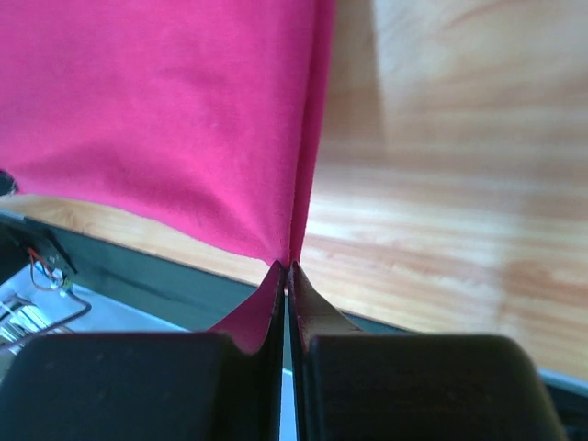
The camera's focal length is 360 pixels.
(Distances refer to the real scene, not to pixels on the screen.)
(1) What is the direct line distance between the spot at pixel [96, 251] and the spot at pixel [391, 62]? Tell me briefly.
Solution: Straight line: 37.6cm.
(2) Quick one: depth of the spot at pixel [520, 29]? Tell me briefly.
Solution: Roughly 10.7cm.
(3) So how far away from us is the spot at pixel [220, 90] in this picture? Tell me briefly.
Solution: I'd estimate 14.9cm.
(4) Give me the depth of the spot at pixel [263, 221]. Tell me briefly.
Solution: 15.6cm from the camera.
(5) what depth is the spot at pixel [367, 28] at
Tell me briefly.
Solution: It's 12.5cm away.
(6) The spot at pixel [188, 256] — depth? Tell me briefly.
Solution: Maybe 30.2cm.
(7) Which sits closer to the camera, the spot at pixel [96, 251] or the spot at pixel [391, 62], in this frame? Tell me briefly.
Solution: The spot at pixel [391, 62], it seems.
